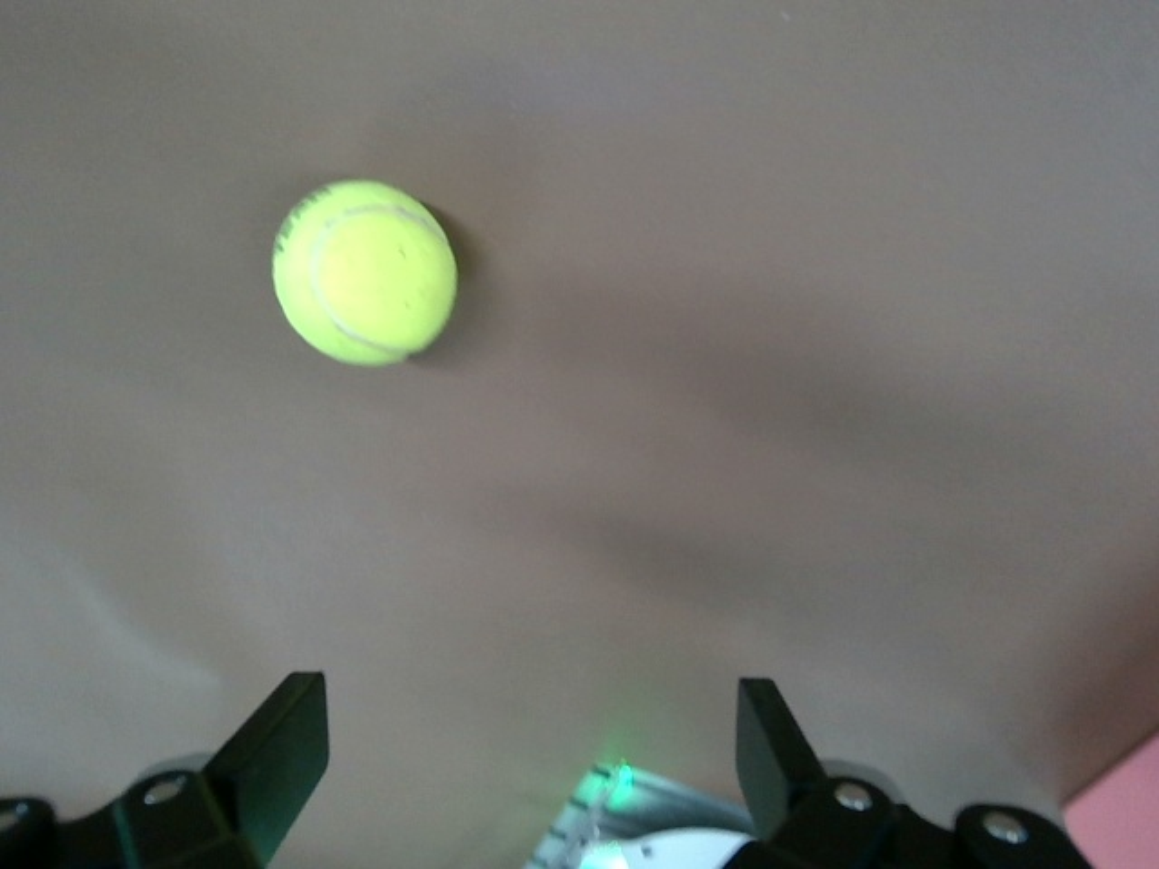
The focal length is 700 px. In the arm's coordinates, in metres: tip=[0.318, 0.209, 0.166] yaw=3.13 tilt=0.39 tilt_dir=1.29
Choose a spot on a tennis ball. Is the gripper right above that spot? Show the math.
Tennis ball: pixel (364, 261)
Going straight down, the gripper lands at: (597, 395)
Offset right in the picture ≈ -0.078 m
Offset up in the picture ≈ 0.069 m
Picture right, in the arm's axes = (cos(yaw), sin(yaw)) = (cos(3.13), sin(3.13)) = (-1.000, 0.012)
Picture up, in the arm's axes = (-sin(yaw), cos(yaw)) = (-0.012, -1.000)
Move = offset right × picture right + offset up × picture up = -0.078 × (-1.000, 0.012) + 0.069 × (-0.012, -1.000) = (0.077, -0.070) m
Goal = tip + move = (0.318, 0.209) + (0.077, -0.070) = (0.395, 0.139) m
Distance to move = √(0.077² + (-0.070)²) = 0.104 m
Lined up (within 0.02 m)? 0.104 ≥ 0.02, so no
